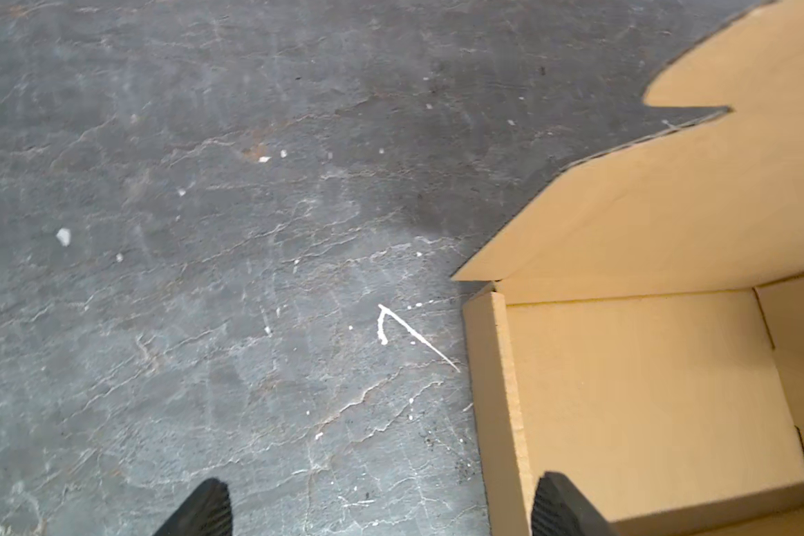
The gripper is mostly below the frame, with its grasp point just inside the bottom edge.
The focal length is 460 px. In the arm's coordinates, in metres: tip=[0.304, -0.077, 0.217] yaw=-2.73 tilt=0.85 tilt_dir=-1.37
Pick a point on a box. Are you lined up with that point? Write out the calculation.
Box: pixel (658, 351)
Going straight down, the gripper lands at: (303, 456)
Error right in the picture ~ 0.269 m
Error up in the picture ~ 0.067 m
Picture right, in the arm's axes = (cos(yaw), sin(yaw)) = (cos(-2.73), sin(-2.73)) = (-0.916, -0.400)
Picture up, in the arm's axes = (-sin(yaw), cos(yaw)) = (0.400, -0.916)
Move = error right * picture right + error up * picture up = 0.269 * (-0.916, -0.400) + 0.067 * (0.400, -0.916) = (-0.220, -0.169) m
New position = tip + move = (0.304, -0.077) + (-0.220, -0.169) = (0.084, -0.246) m
Distance to move = sqrt((-0.220)**2 + (-0.169)**2) = 0.277 m
Lined up (within 0.02 m)? 0.277 >= 0.02, so no
